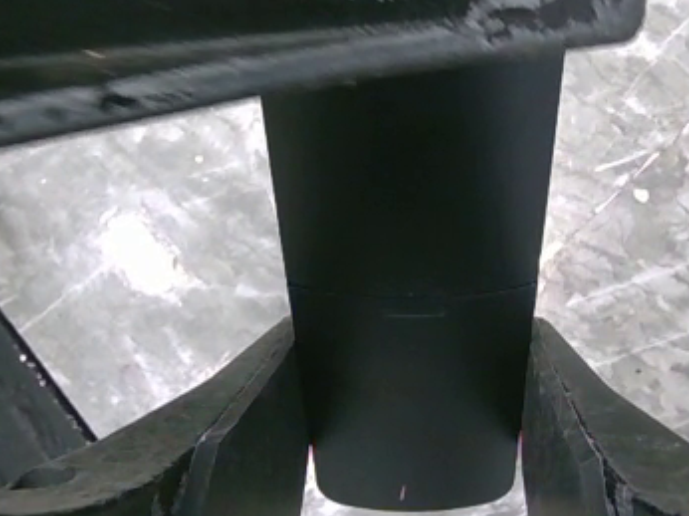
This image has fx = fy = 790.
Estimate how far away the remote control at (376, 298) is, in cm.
12.7
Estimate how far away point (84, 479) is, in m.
0.074
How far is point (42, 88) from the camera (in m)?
0.068
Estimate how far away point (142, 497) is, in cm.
6.8
